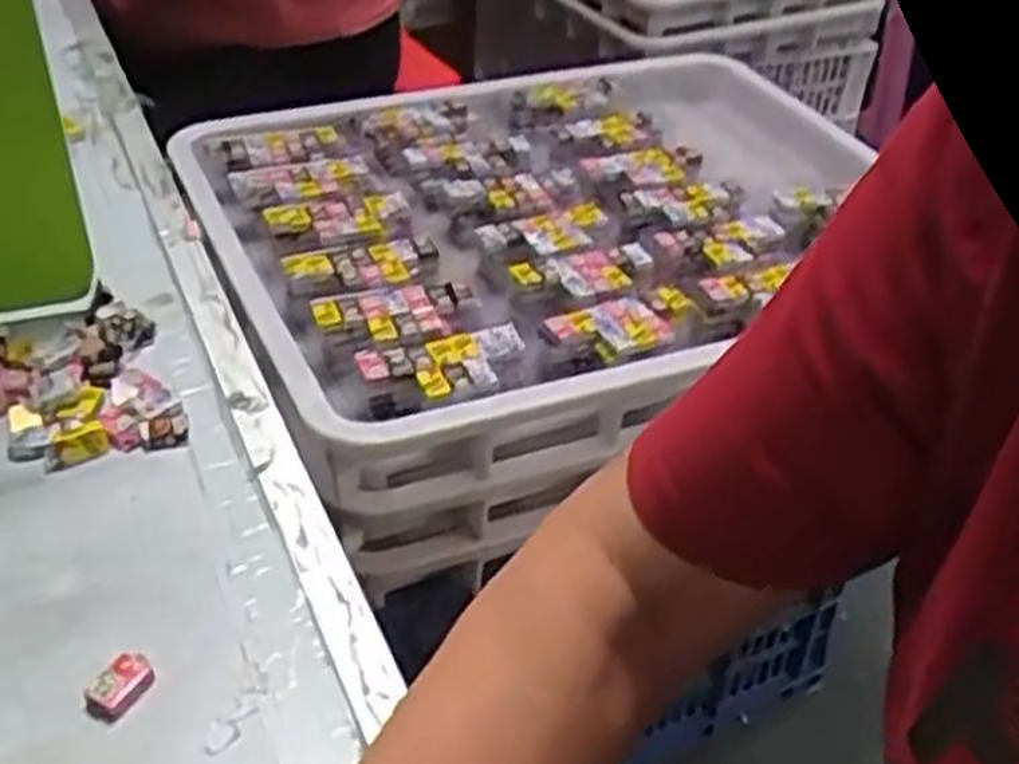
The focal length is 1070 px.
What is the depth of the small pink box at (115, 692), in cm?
44.9
